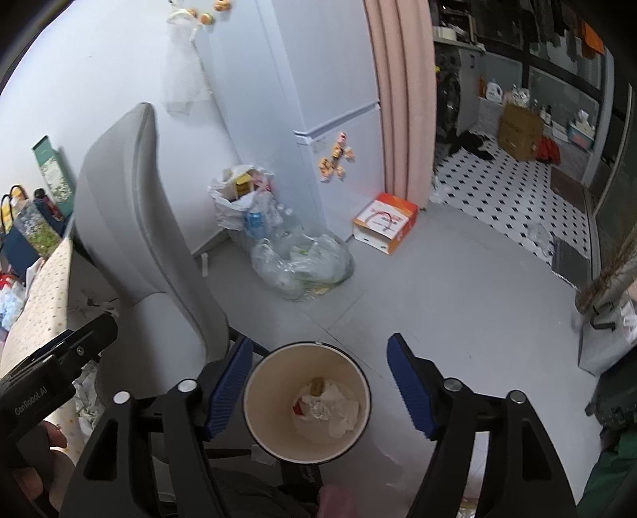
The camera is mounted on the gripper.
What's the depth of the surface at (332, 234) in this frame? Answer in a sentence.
Along the camera's viewing axis, the surface at (332, 234) is 82.3 centimetres out.
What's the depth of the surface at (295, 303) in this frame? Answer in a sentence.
Along the camera's viewing axis, the surface at (295, 303) is 101.3 centimetres out.
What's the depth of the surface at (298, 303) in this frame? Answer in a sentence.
Along the camera's viewing axis, the surface at (298, 303) is 101.0 centimetres out.
